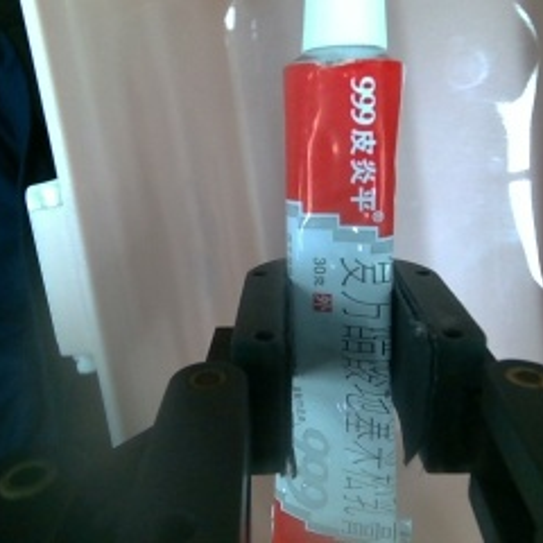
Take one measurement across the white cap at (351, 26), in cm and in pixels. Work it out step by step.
Actual size ≈ 1.5 cm
Edge pixels: (304, 26), (385, 26)
Size in pixels = 385 - 304 = 81 px
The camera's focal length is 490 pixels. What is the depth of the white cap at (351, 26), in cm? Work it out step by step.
Distance from the camera = focal length * actual size / size in pixels = 490 * 1.5 / 81 = 9.1 cm
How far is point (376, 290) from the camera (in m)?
0.093
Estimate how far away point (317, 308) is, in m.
0.094
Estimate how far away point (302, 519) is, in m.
0.102
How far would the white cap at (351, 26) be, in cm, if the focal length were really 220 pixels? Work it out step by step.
Distance from the camera = focal length * actual size / size in pixels = 220 * 1.5 / 81 = 4.1 cm
